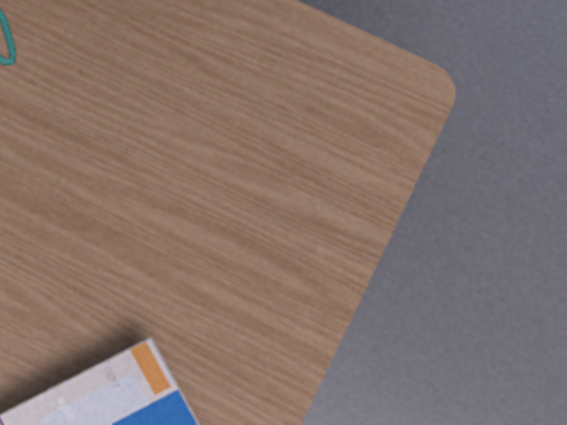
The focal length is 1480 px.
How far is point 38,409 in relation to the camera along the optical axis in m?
0.496

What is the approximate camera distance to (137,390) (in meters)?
0.502

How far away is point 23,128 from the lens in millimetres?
599

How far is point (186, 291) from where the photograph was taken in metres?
0.582

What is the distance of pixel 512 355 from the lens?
0.586m

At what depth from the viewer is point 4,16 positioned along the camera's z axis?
61.2 centimetres
